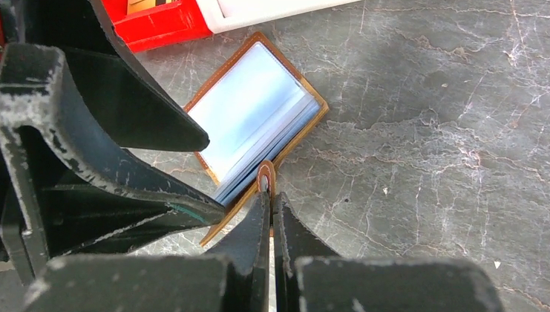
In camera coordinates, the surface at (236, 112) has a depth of 256 mm.
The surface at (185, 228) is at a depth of 163 mm.
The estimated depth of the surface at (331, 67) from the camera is 231 mm.
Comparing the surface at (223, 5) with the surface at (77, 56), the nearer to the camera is the surface at (77, 56).
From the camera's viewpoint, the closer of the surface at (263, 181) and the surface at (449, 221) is the surface at (263, 181).
